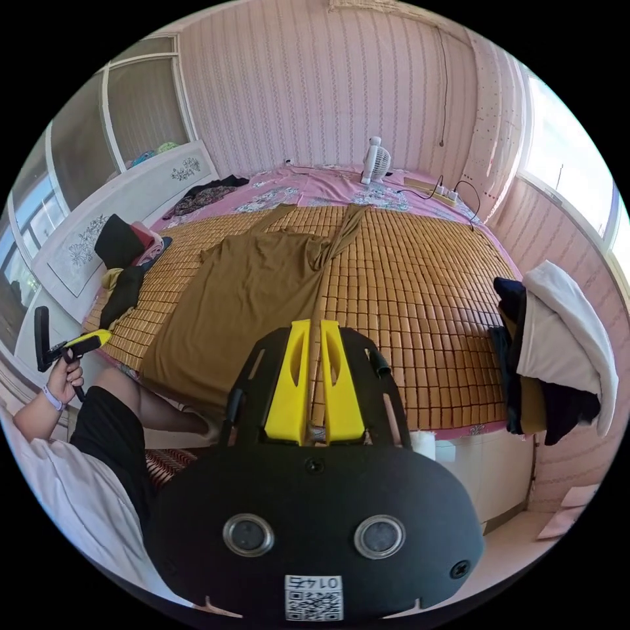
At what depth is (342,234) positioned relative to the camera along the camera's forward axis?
593 millimetres

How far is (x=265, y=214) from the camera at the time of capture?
750mm

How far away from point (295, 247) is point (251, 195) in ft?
2.561

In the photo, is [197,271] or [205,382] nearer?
[205,382]

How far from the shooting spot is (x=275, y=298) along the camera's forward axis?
452 millimetres

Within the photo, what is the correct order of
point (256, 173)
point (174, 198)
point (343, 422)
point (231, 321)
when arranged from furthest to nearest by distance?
point (256, 173)
point (174, 198)
point (231, 321)
point (343, 422)

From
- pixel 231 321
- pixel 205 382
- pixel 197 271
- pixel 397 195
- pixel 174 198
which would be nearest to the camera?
pixel 205 382

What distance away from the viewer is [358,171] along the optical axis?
1097 mm

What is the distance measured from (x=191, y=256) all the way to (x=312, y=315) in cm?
59.4

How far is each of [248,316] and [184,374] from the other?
20.9 centimetres

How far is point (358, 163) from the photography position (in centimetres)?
124.1

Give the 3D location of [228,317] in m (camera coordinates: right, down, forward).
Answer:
(-0.220, -0.008, 0.428)

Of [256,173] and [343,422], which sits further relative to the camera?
[256,173]

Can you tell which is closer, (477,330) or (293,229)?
(477,330)

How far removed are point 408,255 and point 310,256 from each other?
1.038ft

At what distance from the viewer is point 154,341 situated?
1.324 feet

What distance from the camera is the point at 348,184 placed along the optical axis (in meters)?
0.924

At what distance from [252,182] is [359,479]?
1.677 m

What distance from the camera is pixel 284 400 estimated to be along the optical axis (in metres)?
0.068

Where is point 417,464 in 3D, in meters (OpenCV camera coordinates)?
(0.031, 0.044, 0.041)

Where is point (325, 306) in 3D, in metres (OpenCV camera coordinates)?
(0.021, -0.036, 0.430)

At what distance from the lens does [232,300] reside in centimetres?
45.9

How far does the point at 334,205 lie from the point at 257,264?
0.509m
